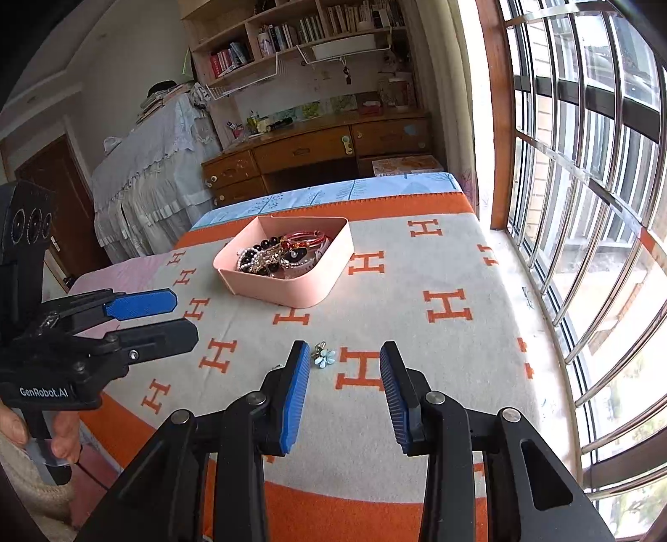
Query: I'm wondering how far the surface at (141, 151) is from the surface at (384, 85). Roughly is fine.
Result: 63 inches
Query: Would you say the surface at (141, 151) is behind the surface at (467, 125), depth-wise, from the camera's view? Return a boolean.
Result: True
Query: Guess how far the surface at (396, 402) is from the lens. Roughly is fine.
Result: 3 inches
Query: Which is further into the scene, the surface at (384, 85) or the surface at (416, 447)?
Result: The surface at (384, 85)
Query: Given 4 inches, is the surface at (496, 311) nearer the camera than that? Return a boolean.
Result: False
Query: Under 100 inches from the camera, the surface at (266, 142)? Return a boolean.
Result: True
